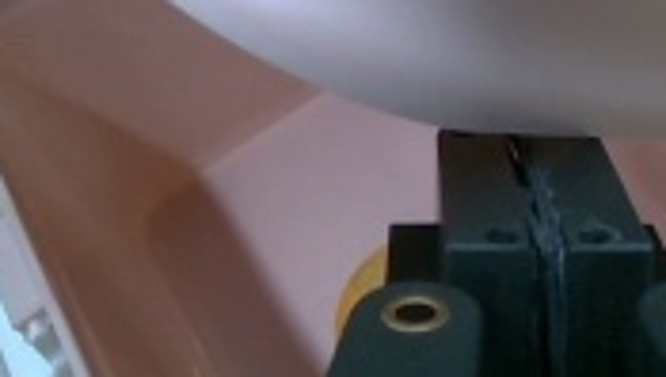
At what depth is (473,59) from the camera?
0.267ft

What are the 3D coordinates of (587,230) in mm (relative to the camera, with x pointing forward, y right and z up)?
(79, 25, -4)

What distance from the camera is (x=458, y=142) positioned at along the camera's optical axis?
10.1 centimetres

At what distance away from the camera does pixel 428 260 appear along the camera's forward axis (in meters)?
0.089

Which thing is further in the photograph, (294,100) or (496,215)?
(294,100)

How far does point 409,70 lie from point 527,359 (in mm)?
31

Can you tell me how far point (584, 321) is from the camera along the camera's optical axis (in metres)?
0.077

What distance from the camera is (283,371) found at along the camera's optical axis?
31.5 centimetres

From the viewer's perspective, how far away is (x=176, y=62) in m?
0.329

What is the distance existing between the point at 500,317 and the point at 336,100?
0.988 ft

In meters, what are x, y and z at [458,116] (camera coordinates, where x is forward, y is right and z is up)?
(0.087, 0.014, 0.008)

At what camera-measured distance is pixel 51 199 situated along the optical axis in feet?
0.876

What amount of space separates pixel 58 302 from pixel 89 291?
0.037 m

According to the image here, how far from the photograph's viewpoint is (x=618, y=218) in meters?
0.080

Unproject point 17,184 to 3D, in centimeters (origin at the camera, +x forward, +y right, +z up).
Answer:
(23.5, -8.3, 0.2)

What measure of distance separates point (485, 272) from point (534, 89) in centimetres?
2.2

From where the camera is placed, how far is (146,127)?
344 millimetres

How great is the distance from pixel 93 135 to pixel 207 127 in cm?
5.2

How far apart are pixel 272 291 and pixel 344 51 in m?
0.261
